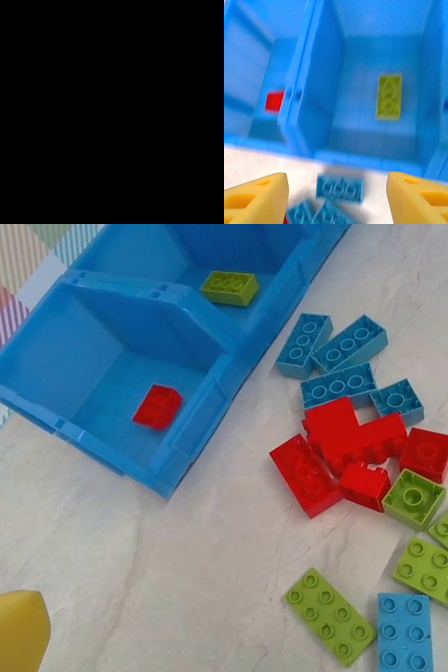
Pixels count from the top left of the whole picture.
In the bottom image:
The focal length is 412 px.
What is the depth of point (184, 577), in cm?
35.2
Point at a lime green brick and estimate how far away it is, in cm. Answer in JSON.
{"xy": [331, 617], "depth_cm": 28.4}
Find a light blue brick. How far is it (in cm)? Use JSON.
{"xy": [407, 650], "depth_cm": 25.0}
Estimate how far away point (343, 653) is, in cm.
27.0
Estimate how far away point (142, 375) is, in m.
0.493
